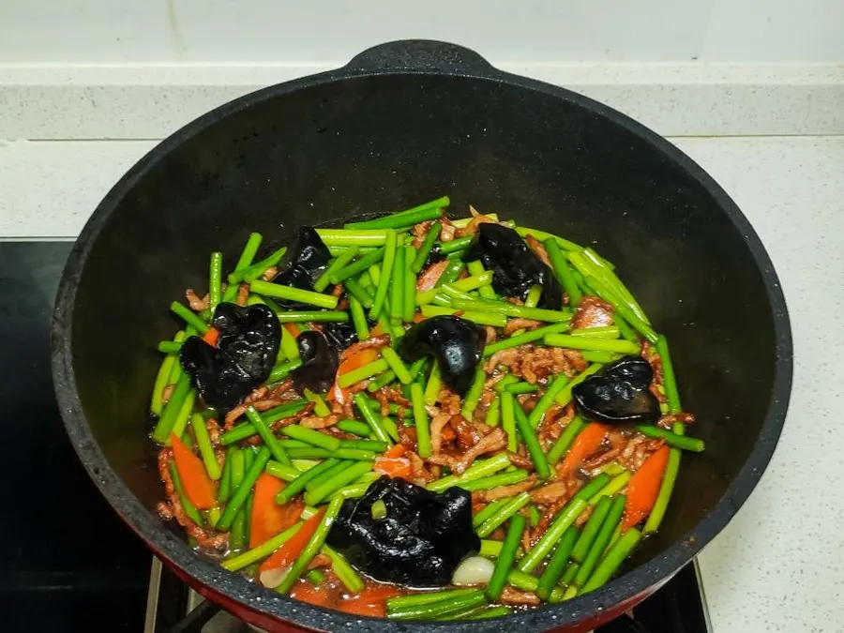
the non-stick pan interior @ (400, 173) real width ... 12.3 in
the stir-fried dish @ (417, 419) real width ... 9.7 in
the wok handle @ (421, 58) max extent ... 2.6 in
